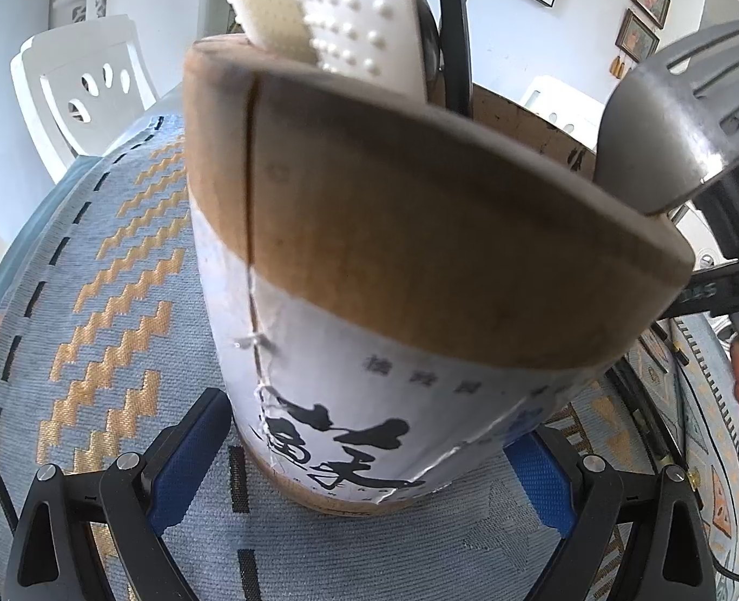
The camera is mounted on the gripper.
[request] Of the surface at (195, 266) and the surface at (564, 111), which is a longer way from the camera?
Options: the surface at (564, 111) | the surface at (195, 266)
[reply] the surface at (564, 111)
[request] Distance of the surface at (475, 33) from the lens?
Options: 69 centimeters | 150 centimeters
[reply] 69 centimeters
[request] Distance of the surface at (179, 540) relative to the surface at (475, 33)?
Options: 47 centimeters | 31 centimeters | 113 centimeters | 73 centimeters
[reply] 113 centimeters
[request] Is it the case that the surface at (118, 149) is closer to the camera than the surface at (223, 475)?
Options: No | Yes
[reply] No
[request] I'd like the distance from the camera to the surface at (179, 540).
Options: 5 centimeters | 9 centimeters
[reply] 9 centimeters
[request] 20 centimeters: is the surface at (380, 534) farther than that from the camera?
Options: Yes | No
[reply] No
